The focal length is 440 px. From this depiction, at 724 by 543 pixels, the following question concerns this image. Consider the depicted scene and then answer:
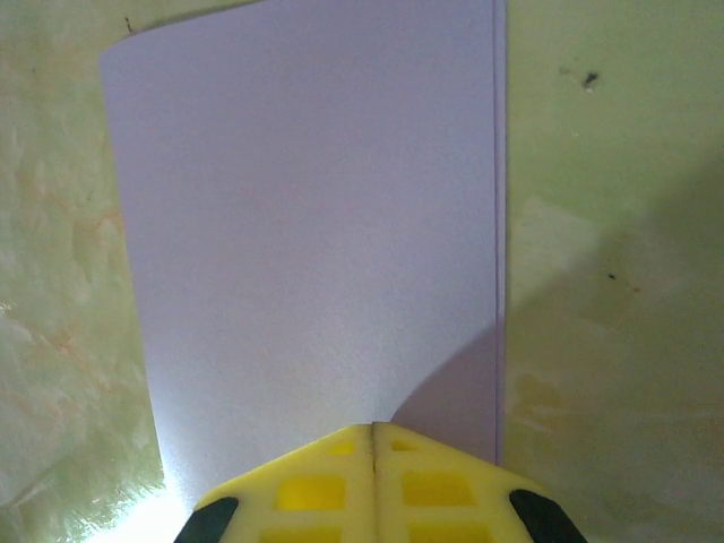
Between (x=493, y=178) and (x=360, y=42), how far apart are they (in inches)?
1.34

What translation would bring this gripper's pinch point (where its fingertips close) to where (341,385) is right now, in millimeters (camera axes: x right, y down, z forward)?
(-7, -12, 4)

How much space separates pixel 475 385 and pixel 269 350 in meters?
0.051

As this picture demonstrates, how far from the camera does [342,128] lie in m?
0.083

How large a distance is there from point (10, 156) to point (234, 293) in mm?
117

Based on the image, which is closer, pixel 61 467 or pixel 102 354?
pixel 102 354

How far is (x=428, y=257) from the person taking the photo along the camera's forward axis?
0.079 meters

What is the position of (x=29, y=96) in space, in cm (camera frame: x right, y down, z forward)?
(-10.9, -5.7, 14.1)

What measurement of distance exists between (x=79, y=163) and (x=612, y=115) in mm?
143

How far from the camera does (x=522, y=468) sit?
0.079 meters

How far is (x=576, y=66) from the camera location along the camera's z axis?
0.061 meters

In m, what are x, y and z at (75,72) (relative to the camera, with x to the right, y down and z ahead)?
(-0.083, -0.057, 0.125)

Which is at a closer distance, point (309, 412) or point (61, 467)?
point (309, 412)

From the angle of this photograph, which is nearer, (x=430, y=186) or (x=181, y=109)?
(x=430, y=186)

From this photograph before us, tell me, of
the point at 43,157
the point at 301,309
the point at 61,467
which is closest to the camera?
the point at 301,309

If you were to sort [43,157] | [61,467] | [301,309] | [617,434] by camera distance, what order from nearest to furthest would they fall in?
[617,434]
[301,309]
[43,157]
[61,467]

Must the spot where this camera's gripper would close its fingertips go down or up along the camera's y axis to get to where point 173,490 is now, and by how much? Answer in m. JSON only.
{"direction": "down", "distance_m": 0.037}

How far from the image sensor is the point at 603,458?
0.071 metres

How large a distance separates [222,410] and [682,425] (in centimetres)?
10.5

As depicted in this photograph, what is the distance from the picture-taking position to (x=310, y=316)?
9.7 cm

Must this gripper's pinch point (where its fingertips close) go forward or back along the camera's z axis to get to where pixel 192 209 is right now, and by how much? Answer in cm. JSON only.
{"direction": "forward", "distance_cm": 1.8}

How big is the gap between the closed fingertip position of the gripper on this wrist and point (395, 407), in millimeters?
10

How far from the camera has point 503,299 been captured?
0.074 meters

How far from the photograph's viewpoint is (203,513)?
60mm

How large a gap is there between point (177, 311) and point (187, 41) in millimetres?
69

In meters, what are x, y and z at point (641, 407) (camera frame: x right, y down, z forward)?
(0.042, 0.021, 0.066)

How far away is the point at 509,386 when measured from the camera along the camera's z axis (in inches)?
3.01
